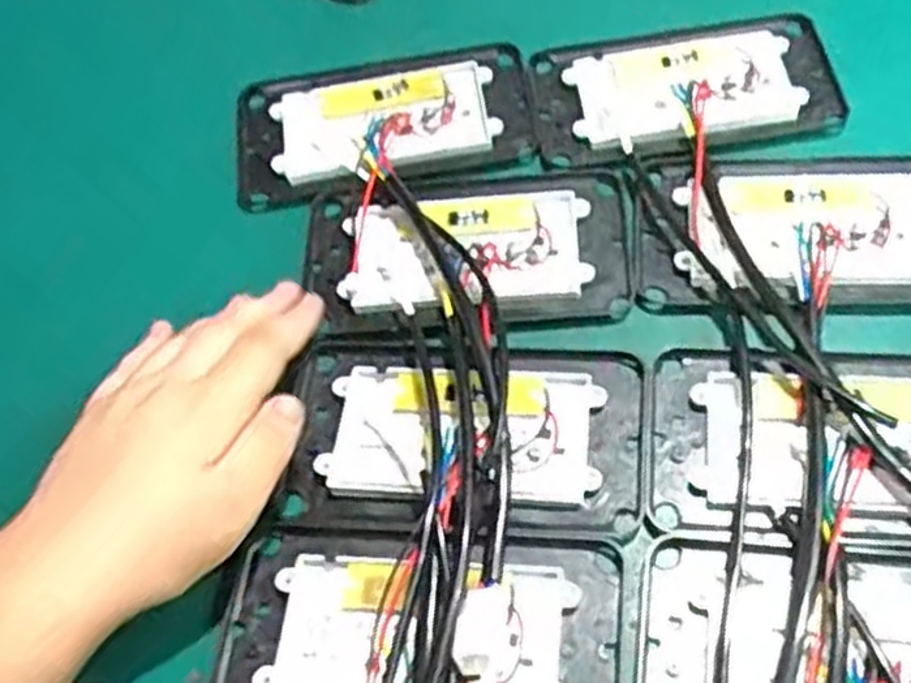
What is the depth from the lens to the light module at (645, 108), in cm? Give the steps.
Edge pixels: (533, 112), (833, 70)
Actual size across the view ≈ 15.7 cm
Size in the image = √((833 − 533)² + (112 − 70)²) = 303 px
Focal length ≈ 950 px
Distance = focal length × actual size / size in the image = 950 × 15.7 / 303 = 49.2 cm
